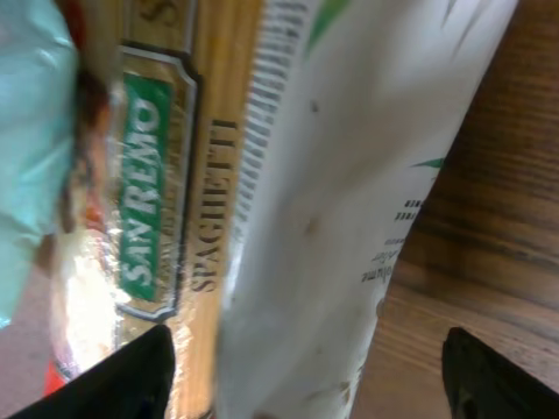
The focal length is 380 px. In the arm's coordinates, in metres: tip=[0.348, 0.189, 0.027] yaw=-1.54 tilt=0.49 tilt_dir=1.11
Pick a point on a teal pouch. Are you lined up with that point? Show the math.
Teal pouch: at (5, 47)
Where the gripper would land: (305, 346)
Offset right in the picture ~ -0.065 m
Offset up in the picture ~ 0.072 m
Picture right, in the arm's axes = (cos(yaw), sin(yaw)) = (cos(-1.54), sin(-1.54)) = (0.031, -1.000)
Picture up, in the arm's axes = (-sin(yaw), cos(yaw)) = (1.000, 0.031)
Move = offset right * picture right + offset up * picture up = -0.065 * (0.031, -1.000) + 0.072 * (1.000, 0.031) = (0.070, 0.067) m
Goal = tip + move = (0.348, 0.189) + (0.070, 0.067) = (0.418, 0.256) m
Length of the move = sqrt(0.070**2 + 0.067**2) = 0.097 m
Lined up (within 0.02 m)? 0.097 >= 0.02, so no
